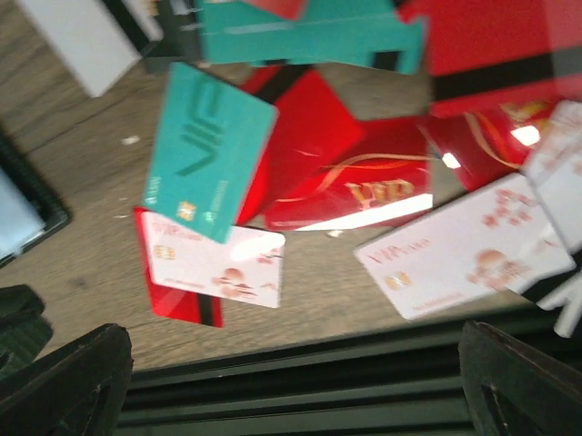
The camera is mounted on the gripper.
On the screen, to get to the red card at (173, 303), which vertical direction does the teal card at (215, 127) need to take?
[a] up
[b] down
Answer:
[b] down
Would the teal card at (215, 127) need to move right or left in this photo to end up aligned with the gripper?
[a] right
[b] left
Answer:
[a] right
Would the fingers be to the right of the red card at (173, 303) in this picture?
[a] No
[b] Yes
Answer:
[b] Yes
